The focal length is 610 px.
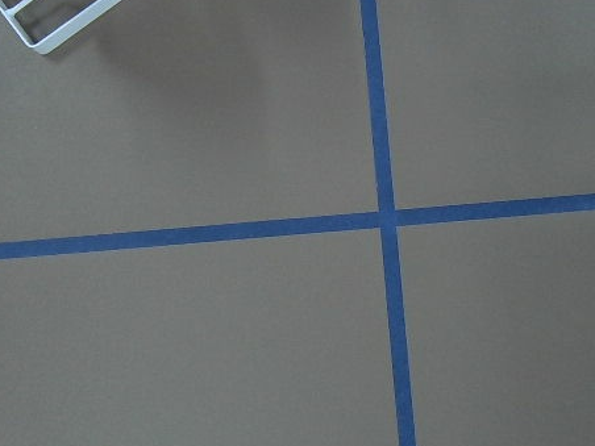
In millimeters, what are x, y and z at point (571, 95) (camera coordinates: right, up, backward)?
(169, 79, -363)

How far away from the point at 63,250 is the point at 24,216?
0.107 ft

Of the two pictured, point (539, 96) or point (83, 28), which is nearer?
point (539, 96)

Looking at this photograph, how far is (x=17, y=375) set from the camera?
38.6 cm

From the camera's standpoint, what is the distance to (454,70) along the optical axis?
370 mm

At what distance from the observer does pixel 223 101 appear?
380mm

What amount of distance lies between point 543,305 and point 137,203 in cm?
25.4

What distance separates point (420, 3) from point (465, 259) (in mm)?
162

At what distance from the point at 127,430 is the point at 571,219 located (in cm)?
29.7

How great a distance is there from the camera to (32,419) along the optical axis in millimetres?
385

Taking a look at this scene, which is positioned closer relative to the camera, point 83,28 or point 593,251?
point 593,251

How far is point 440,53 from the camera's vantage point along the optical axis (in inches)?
14.59

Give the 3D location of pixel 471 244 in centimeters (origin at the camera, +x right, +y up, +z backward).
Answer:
(10.6, -1.3, -36.6)

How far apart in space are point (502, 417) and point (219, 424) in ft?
0.553

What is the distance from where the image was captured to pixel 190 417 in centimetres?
37.7

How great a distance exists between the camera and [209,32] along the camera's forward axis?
1.253 ft

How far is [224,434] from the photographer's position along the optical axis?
0.375m

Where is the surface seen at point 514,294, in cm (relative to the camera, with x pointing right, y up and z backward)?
(13.0, -4.3, -36.3)

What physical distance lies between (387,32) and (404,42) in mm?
13

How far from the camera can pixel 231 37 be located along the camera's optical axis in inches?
14.99
